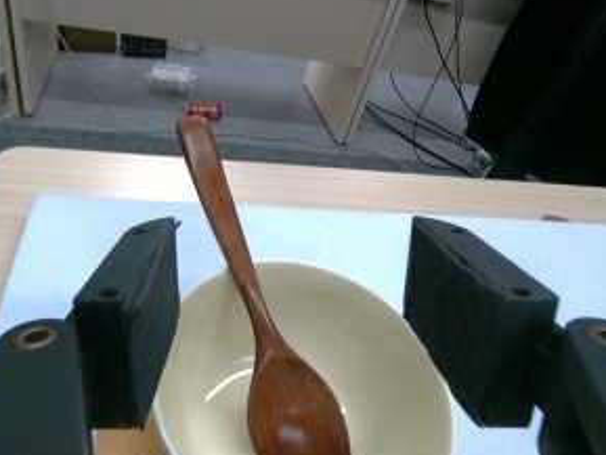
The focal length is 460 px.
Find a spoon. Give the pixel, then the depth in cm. (219, 196), 20.9 centimetres
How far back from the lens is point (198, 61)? approx. 215.5 centimetres
